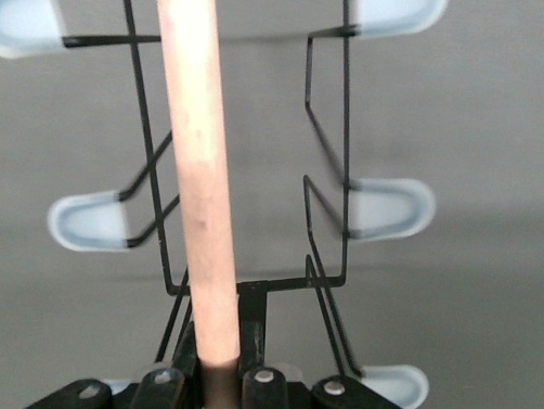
**Question:** Is the rod at pixel (196, 157) more distant from the camera than 3 inches?
**Answer:** yes

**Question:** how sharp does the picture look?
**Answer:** a bit soft and grainy

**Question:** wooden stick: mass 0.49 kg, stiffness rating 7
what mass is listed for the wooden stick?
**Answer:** 0.49 kg

**Question:** How far from the camera would you say the surface at (238, 270) is? I need it in inches. Roughly is fine. Answer in a sentence.
**Answer:** It's 17 inches away.

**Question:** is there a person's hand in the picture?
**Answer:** no, there's no hand anywhere in view.

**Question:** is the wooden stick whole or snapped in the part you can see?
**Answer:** whole, no break visible

